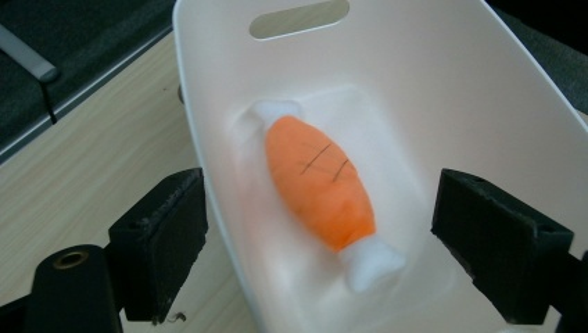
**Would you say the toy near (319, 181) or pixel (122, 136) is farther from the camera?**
pixel (122, 136)

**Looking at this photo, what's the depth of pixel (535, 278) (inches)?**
2.6 inches

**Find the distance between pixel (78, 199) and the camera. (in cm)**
27.4 centimetres

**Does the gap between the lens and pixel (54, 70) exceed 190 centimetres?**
no

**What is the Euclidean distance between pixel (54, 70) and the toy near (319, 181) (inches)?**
51.1 inches

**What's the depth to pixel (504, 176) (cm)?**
21.2 centimetres

